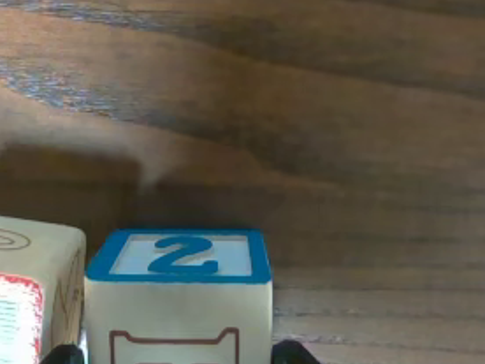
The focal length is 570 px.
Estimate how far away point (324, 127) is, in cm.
11.0
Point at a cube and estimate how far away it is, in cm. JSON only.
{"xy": [178, 282], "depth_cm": 8.8}
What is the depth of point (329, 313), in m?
0.12
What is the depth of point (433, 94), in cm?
10.7
